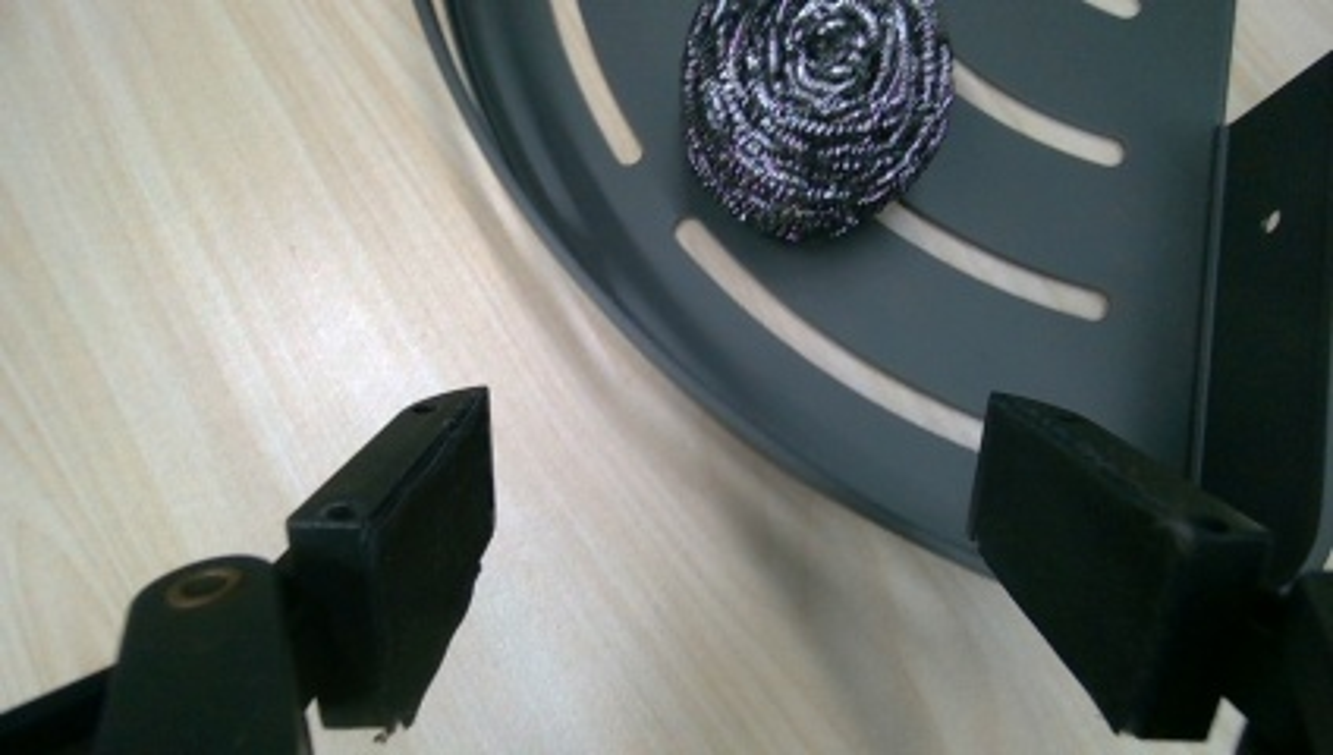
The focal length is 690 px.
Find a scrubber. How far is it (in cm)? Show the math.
Pixel: (818, 108)
Opposite edges: (683, 121), (944, 121)
Size in pixels = 944 − 683 = 261 px
Real size ≈ 5.7 cm
Depth = focal length × real size ÷ size in pixels = 690 × 5.7 ÷ 261 = 15.1 cm
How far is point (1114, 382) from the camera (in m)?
0.166
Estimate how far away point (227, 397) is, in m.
0.187
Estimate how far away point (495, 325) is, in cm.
18.3
